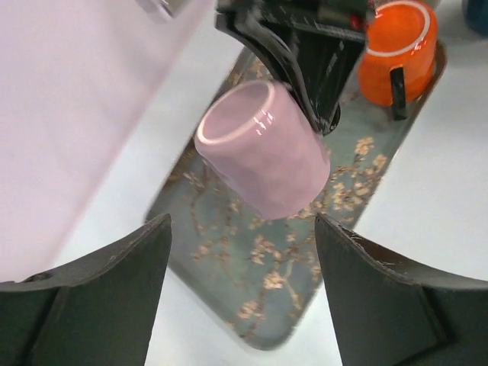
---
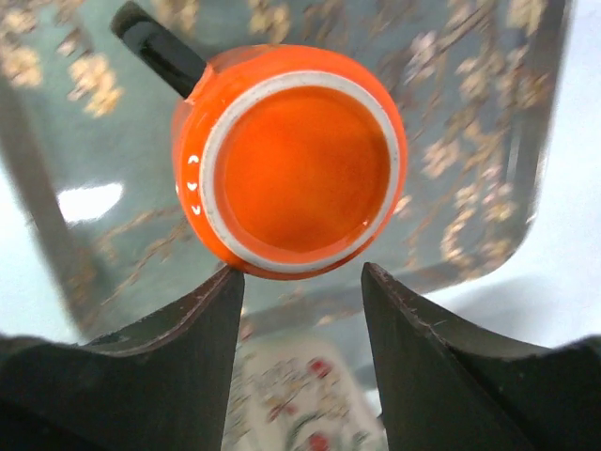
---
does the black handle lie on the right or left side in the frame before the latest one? Right.
